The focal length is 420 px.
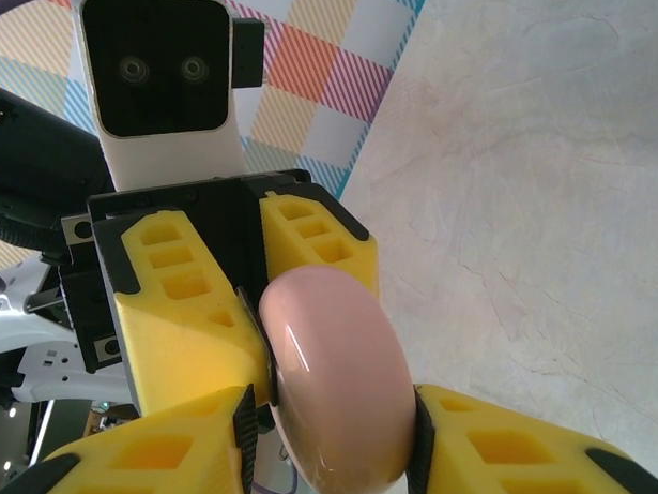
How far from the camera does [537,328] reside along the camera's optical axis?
27.7cm

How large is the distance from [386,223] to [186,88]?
396 mm

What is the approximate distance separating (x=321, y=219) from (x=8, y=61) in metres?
0.65

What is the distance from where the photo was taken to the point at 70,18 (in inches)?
21.46

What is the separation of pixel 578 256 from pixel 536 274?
0.104 ft

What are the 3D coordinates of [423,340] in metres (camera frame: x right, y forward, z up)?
(0.087, 0.388, -0.086)

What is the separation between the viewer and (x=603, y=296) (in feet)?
0.79

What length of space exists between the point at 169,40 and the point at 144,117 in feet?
0.08

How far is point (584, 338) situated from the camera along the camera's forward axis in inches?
9.67

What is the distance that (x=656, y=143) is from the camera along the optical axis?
23.5 cm

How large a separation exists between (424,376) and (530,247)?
14.8 cm

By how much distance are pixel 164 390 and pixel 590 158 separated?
286mm

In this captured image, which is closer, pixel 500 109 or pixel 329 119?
pixel 500 109

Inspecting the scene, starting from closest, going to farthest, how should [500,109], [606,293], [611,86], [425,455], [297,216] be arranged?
[425,455], [297,216], [606,293], [611,86], [500,109]

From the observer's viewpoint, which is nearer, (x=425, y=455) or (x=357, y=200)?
(x=425, y=455)

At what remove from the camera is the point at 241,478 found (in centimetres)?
7.8

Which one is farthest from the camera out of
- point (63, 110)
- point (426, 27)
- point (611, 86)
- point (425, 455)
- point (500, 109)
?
point (63, 110)

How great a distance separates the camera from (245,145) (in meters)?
0.67

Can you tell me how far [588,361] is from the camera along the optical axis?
9.43 inches

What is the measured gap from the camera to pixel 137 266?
10.4cm

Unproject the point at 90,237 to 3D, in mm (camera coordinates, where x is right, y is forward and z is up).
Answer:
(-82, 143, 3)

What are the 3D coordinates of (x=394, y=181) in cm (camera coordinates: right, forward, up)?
(8.0, 51.9, 8.0)

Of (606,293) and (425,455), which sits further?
(606,293)
